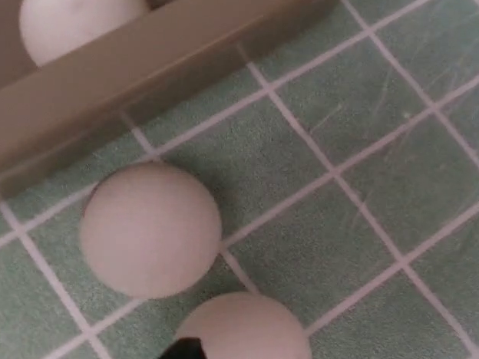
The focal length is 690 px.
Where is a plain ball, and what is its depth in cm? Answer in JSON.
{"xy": [150, 219], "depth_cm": 19.0}
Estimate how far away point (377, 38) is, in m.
0.267
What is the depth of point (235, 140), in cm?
24.2
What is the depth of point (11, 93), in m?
0.139
